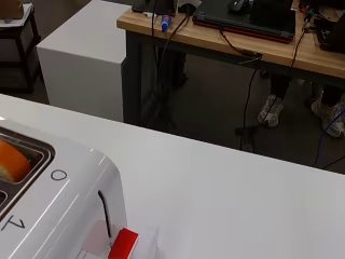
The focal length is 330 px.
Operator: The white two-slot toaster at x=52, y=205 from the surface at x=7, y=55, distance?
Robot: Roughly 1.99 meters
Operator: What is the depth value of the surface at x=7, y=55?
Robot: Roughly 1.96 meters
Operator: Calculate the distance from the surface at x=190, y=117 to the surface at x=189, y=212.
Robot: Roughly 1.48 meters
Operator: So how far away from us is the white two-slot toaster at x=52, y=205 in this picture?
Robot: Roughly 0.26 meters
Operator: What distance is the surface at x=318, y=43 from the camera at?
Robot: Roughly 1.09 meters
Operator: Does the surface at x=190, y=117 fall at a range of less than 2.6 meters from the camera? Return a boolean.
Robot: True
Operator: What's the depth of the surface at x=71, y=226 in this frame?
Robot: Roughly 0.26 meters
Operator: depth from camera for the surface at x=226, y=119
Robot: Roughly 2.00 meters
